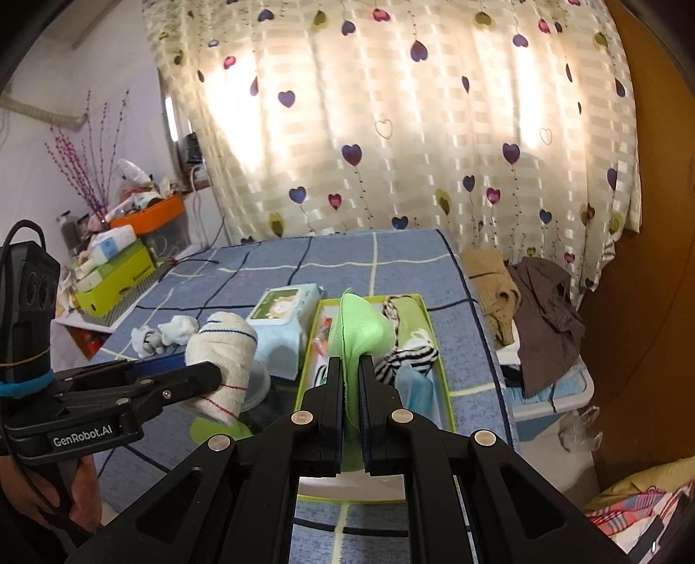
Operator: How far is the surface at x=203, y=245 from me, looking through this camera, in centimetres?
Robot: About 89.9 centimetres
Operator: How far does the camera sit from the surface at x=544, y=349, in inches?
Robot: About 22.1 inches
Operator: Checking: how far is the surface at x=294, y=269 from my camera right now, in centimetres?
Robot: About 57.7 centimetres
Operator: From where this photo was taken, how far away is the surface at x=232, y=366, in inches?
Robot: About 6.2 inches
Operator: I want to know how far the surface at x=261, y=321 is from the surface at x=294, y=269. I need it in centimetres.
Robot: About 27.5 centimetres
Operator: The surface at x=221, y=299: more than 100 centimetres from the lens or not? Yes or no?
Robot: No
